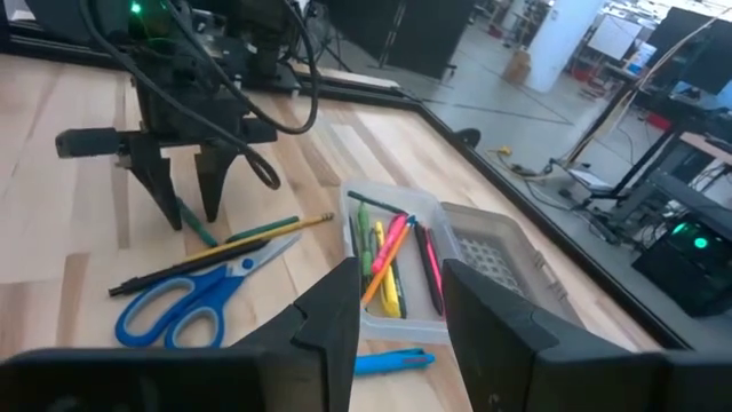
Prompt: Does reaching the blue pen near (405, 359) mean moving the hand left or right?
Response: The blue pen near (405, 359)? right.

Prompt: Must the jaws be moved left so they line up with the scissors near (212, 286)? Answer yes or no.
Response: Yes.

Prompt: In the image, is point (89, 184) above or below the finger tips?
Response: Point (89, 184) appears above the finger tips in the image.

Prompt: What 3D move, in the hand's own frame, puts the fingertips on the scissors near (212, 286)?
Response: Go 14 cm left, 12 cm down and 18 cm forward.

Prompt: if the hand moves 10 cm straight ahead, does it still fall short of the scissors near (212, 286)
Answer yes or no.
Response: Yes.

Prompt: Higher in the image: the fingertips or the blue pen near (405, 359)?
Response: The fingertips are higher in the image.

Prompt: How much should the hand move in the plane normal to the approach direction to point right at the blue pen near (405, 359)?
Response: The in-plane displacement from the gripper axis to the blue pen near (405, 359) amounts to 2 cm right and 18 cm down.

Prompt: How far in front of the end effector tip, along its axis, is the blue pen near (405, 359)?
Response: 16 cm ahead.

